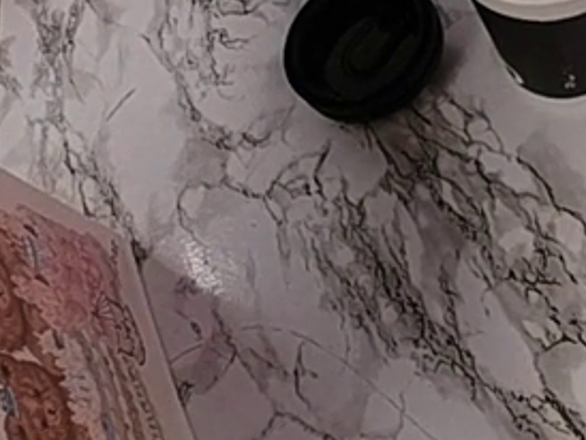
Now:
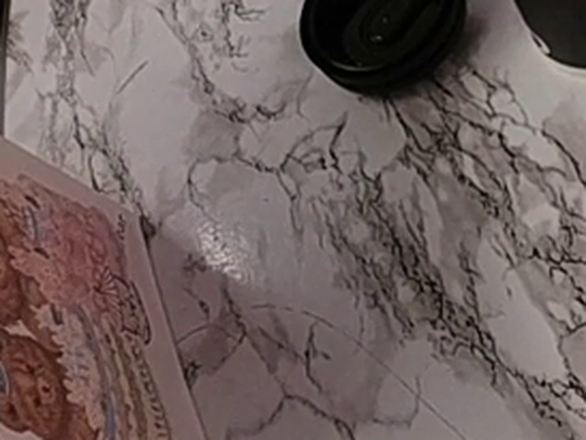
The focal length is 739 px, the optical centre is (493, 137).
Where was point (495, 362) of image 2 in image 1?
[474, 378]
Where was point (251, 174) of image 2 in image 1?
[238, 200]
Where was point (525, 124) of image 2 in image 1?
[500, 152]
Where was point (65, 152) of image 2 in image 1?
[55, 178]
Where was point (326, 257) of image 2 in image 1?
[312, 279]
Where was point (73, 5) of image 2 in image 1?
[60, 31]
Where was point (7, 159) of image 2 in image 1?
[5, 189]
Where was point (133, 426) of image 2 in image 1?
out of view
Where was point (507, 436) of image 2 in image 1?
out of view
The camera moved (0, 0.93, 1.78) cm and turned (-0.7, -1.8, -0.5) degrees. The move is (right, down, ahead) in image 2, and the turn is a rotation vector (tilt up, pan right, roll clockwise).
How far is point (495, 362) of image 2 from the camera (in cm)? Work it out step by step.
In image 1: (474, 378)
Lens distortion: too large to triangulate
Estimated depth ≈ 32.1 cm
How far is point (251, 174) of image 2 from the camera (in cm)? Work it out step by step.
In image 1: (238, 200)
Lens distortion: too large to triangulate
Estimated depth ≈ 39.1 cm
